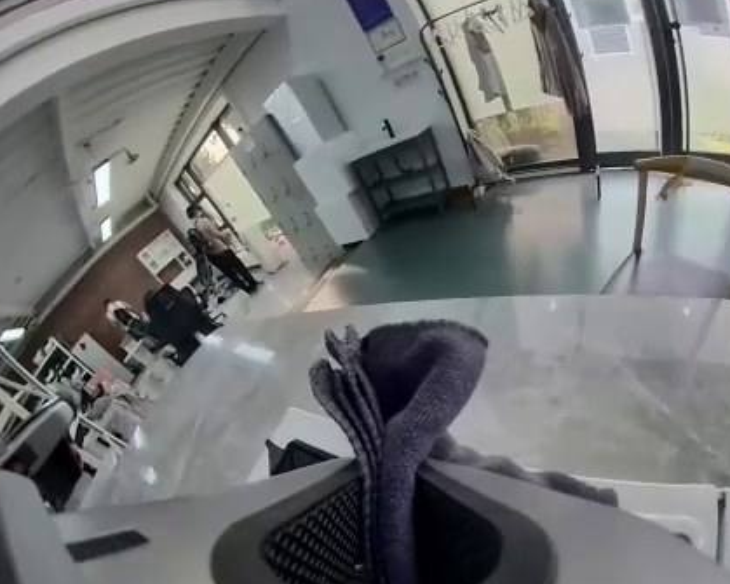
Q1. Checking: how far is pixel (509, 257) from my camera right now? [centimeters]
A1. 147.1cm

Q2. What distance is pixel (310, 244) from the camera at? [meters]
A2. 3.337m

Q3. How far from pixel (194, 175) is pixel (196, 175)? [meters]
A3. 0.051m

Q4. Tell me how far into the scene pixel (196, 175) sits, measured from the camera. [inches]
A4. 177.0in

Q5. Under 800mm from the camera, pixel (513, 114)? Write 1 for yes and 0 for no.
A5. 0

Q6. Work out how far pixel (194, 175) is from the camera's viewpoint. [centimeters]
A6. 450.8cm

